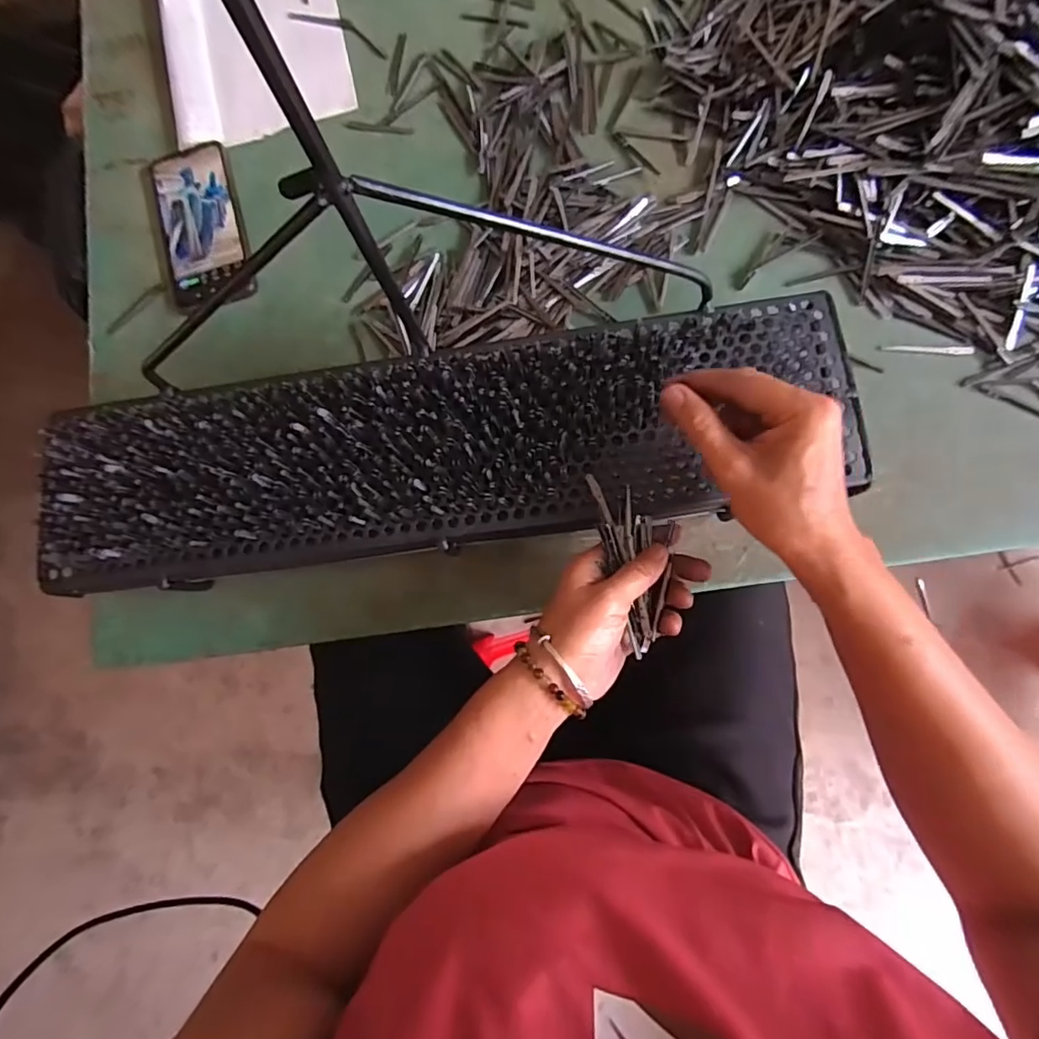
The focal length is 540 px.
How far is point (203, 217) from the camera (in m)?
0.498
